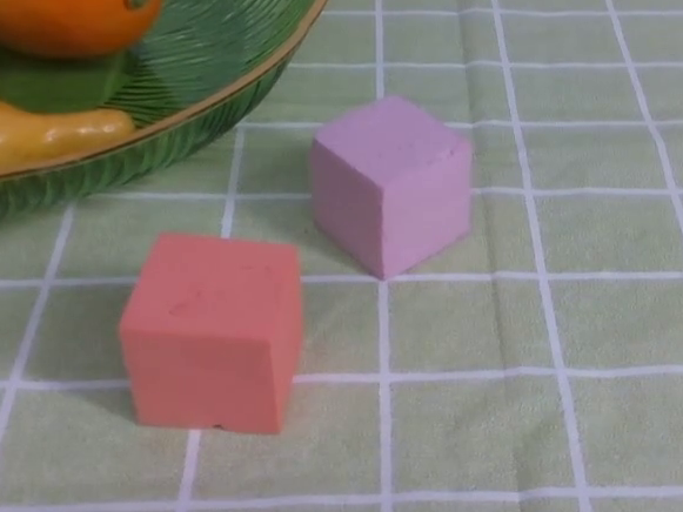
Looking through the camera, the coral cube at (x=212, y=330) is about 10.1 in away.
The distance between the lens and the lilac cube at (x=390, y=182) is 11.8 in.
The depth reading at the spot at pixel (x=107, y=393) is 11.6 in.
